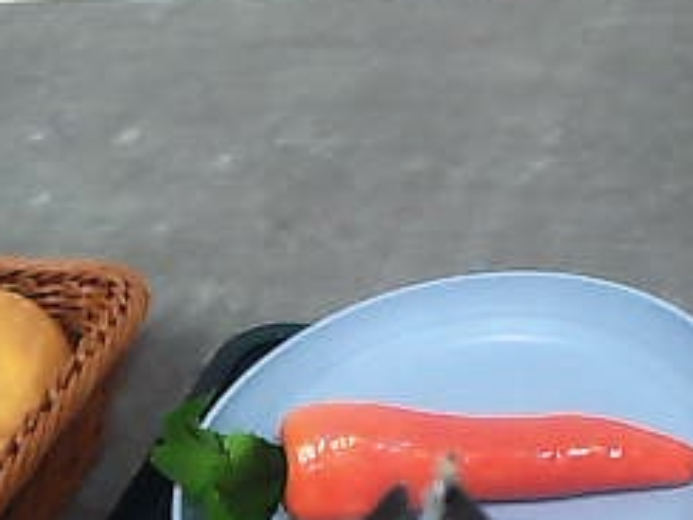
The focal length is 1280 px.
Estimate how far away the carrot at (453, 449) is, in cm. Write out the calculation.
Actual span ~ 11.5 cm
Endpoints: (287, 469), (642, 427)
Span in pixels = sqrt((642 - 287)**2 + (469 - 427)**2) = 357 px
Distance = focal length * actual span / span in pixels = 1280 * 11.5 / 357 = 41.2 cm
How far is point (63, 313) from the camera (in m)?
0.493
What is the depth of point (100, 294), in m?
0.484
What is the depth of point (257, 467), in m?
0.412
